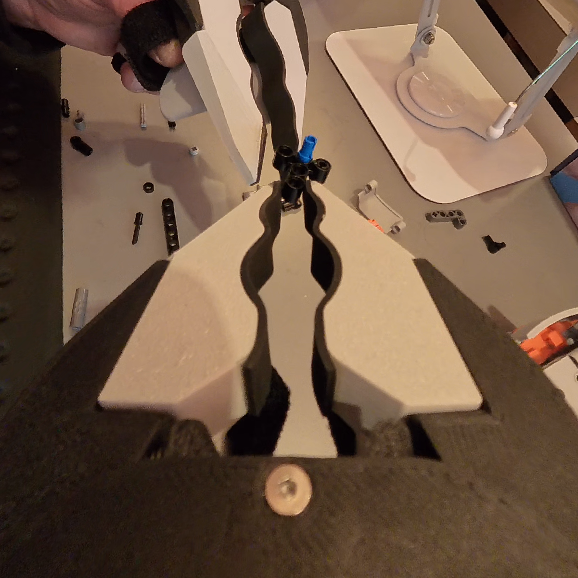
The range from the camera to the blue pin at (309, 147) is 14.2 cm.
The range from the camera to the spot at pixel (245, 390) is 7.5 cm.
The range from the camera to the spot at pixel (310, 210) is 12.3 cm.
